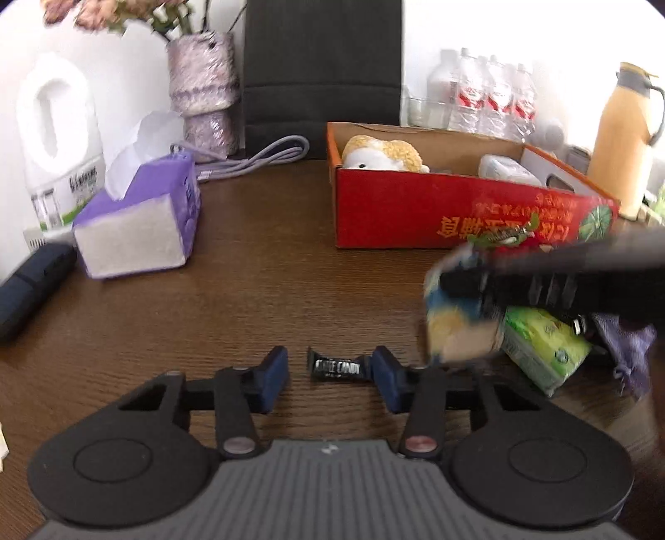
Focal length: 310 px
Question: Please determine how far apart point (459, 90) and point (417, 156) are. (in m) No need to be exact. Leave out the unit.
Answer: 0.24

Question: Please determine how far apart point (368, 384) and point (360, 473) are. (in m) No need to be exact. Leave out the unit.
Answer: 0.11

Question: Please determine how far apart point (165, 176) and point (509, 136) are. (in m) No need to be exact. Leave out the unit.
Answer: 0.61

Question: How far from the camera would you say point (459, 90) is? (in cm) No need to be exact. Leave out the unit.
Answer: 46

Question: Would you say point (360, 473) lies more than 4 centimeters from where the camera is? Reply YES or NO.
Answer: YES.

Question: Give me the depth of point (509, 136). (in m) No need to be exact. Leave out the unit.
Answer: 0.51

